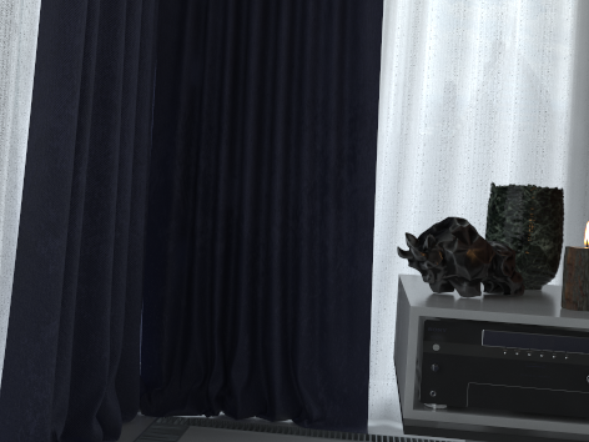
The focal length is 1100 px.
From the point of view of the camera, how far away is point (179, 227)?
3302 mm

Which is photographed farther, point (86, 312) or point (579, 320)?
point (86, 312)

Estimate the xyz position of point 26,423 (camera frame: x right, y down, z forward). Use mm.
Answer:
(-551, 417, 2256)

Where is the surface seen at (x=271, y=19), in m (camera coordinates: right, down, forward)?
(-0.07, -0.61, 3.32)

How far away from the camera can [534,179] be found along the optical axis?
3.28 meters

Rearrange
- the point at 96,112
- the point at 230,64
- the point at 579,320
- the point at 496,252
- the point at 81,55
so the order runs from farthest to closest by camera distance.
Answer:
the point at 230,64, the point at 96,112, the point at 81,55, the point at 496,252, the point at 579,320

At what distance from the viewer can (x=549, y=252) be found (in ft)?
7.81

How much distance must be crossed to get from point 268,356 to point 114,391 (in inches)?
21.4

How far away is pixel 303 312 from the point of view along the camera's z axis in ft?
10.7

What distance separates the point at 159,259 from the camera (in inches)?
130

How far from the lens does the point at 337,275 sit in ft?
10.8

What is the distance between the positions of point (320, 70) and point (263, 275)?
64 cm

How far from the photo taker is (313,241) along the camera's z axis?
10.8 ft

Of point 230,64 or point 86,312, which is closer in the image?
point 86,312

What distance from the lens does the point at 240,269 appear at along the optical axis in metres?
3.25

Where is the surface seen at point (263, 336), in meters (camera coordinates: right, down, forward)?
(-0.09, 0.35, 3.31)

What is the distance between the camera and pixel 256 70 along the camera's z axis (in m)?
3.24

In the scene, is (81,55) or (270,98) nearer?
(81,55)

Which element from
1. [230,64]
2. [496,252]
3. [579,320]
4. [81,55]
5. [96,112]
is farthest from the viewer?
[230,64]

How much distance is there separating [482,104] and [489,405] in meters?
1.64

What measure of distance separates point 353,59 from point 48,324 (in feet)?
4.57

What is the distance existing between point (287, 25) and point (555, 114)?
33.1 inches

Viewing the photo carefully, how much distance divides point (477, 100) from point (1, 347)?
174 centimetres
